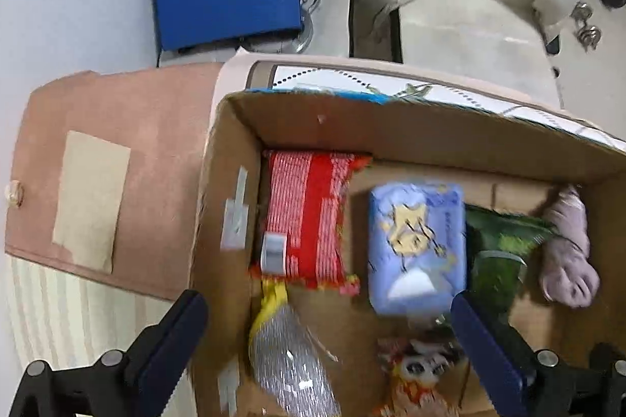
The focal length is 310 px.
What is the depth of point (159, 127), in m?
0.259
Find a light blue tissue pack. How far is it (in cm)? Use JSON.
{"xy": [416, 247], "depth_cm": 21.8}
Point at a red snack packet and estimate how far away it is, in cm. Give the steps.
Position in the image: (306, 185)
Opposite edges: (307, 286), (320, 152)
Size in pixels = √((320 − 307)² + (286 − 152)²) = 135 px
Physical size ≈ 9.8 cm
Distance = focal length × physical size / size in pixels = 310 × 9.8 / 135 = 22.5 cm
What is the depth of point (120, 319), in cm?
24.8
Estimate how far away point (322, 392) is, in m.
0.210
